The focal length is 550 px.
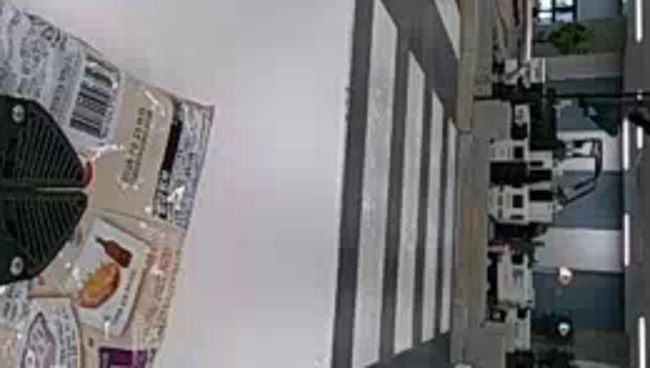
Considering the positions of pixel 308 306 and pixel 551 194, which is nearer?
pixel 308 306

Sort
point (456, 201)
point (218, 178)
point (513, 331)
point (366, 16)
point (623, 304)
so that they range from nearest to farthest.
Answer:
point (218, 178)
point (366, 16)
point (456, 201)
point (513, 331)
point (623, 304)

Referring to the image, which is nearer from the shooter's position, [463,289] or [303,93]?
[303,93]

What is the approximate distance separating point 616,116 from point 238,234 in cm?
655.4

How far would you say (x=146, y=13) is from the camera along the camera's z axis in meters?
0.296

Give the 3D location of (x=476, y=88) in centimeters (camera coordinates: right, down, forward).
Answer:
(179.8, -115.6, 689.2)

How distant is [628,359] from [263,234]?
14.539 m

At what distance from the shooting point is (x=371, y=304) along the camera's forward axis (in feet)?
11.038

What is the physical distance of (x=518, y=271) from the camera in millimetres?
8885

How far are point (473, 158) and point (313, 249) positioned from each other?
692.9cm

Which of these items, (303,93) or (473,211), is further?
(473,211)

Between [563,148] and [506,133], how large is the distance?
4.403 meters

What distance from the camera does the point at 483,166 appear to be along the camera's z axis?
7.687 m

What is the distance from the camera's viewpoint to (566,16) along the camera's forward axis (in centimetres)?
1445.4

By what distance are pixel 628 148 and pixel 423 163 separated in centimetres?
1054.9

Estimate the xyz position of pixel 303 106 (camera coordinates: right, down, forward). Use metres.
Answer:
(-0.021, -0.070, 0.495)

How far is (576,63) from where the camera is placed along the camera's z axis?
14.741 metres

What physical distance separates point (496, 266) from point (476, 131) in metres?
3.054

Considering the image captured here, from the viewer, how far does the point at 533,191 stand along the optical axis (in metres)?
9.512

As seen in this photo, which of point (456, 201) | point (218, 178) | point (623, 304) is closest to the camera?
point (218, 178)

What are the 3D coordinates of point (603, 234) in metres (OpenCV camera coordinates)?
(6.493, 1.185, 13.740)

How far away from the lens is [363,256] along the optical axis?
10.525 ft

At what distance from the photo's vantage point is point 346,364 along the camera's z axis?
2.975 meters
